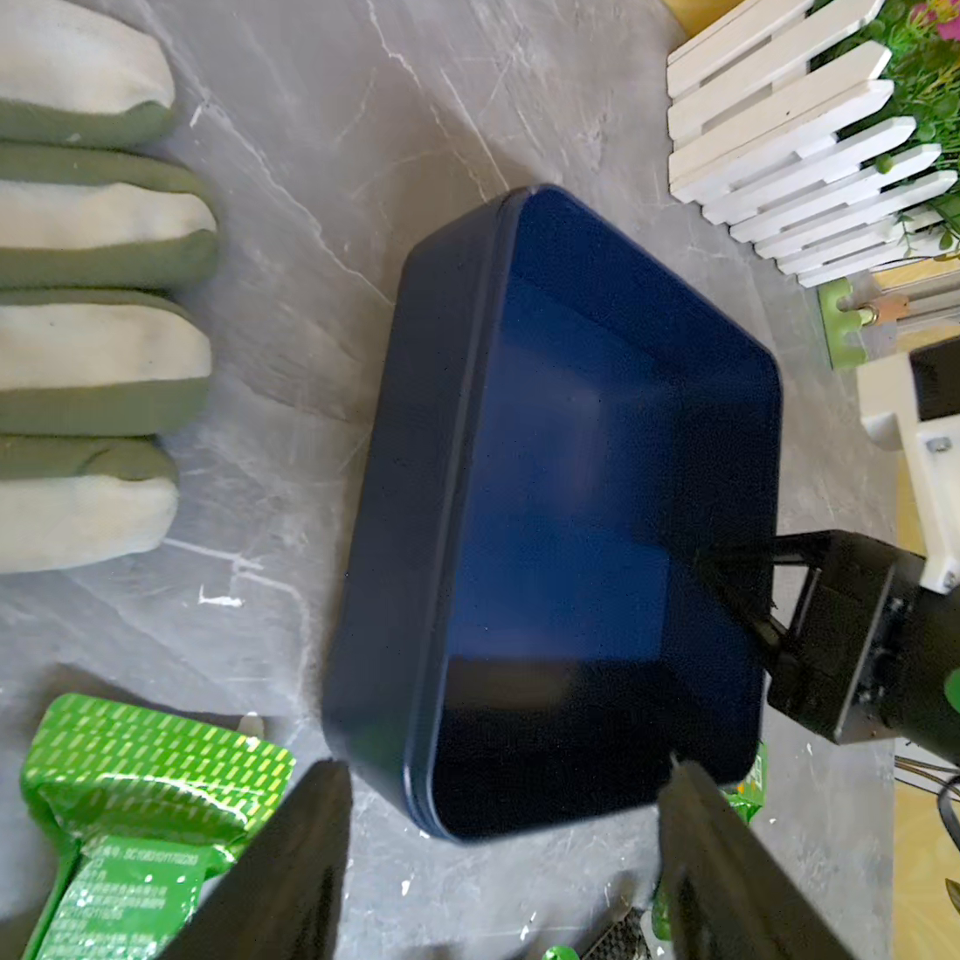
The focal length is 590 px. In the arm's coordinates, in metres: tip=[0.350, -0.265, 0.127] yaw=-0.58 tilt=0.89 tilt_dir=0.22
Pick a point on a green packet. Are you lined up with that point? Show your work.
Green packet: pixel (150, 790)
Spot straight below the gripper: (248, 670)
Error right in the picture: about -0.027 m
Error up in the picture: about -0.026 m
Picture right, in the arm's axes = (cos(yaw), sin(yaw)) = (cos(-0.58), sin(-0.58)) = (0.836, -0.548)
Picture up, in the arm's axes = (-sin(yaw), cos(yaw)) = (0.548, 0.836)
Move = error right * picture right + error up * picture up = -0.027 * (0.836, -0.548) + (-0.026) * (0.548, 0.836) = (-0.037, -0.007) m
Goal = tip + move = (0.350, -0.265) + (-0.037, -0.007) = (0.313, -0.272) m
Length of the move = sqrt((-0.037)^2 + (-0.007)^2) = 0.038 m
Lined up (within 0.02 m)? 0.038 >= 0.02, so no
